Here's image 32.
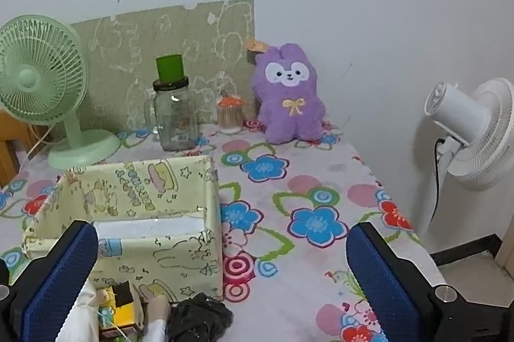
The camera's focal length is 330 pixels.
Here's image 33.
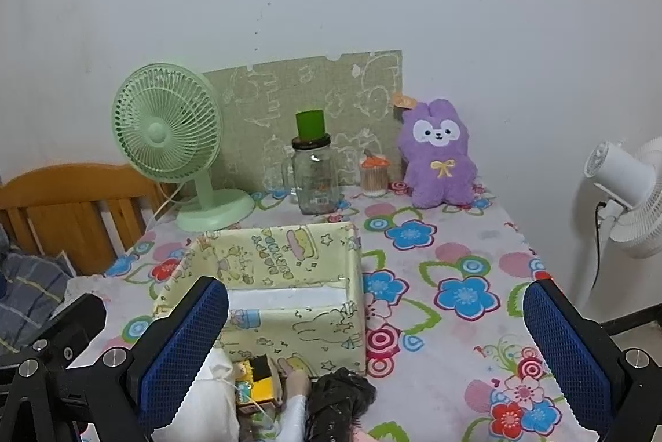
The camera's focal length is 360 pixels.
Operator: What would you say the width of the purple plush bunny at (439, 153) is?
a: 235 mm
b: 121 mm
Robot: b
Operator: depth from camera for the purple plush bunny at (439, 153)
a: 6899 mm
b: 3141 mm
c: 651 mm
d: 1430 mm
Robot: c
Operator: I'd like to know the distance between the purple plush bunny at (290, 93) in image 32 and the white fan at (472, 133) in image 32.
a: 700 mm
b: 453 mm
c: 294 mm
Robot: b
